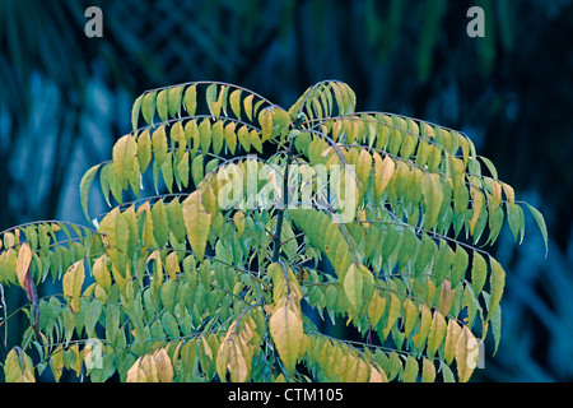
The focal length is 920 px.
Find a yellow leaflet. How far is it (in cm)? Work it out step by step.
Position in the image: (288, 333)
Edges: (284, 298), (292, 371)
Apparent size = √((292 - 284)² + (371 - 298)²) = 73 px
Real size ≈ 5.7 cm
Depth = focal length × real size / apparent size = 920 × 5.7 / 73 = 71.8 cm
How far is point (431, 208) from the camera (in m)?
0.781
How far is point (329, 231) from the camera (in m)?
0.776
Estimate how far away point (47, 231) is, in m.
0.926
